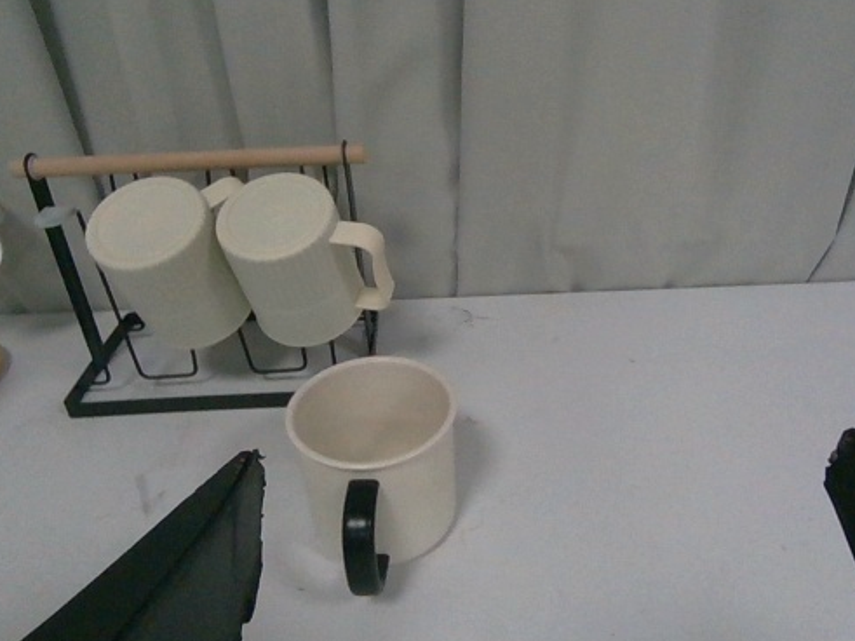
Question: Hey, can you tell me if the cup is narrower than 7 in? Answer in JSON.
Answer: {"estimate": true}

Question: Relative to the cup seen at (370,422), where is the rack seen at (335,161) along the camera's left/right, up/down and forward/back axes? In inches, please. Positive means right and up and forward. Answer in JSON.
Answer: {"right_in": -1.1, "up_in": 6.9, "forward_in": 1.2}

